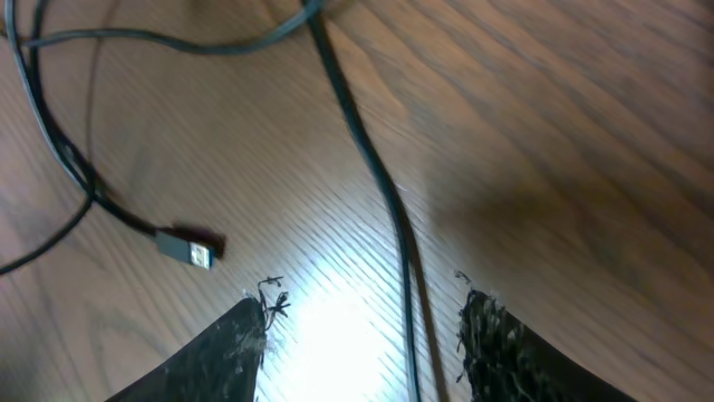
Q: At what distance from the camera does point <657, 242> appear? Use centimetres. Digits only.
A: 12.8
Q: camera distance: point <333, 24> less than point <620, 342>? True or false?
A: False.
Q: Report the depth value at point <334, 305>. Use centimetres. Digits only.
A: 17.3
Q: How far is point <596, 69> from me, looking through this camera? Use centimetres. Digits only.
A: 13.5
